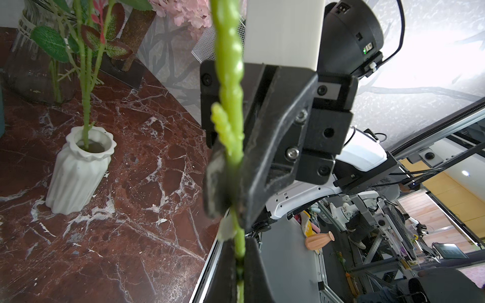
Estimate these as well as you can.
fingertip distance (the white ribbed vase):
258 millimetres
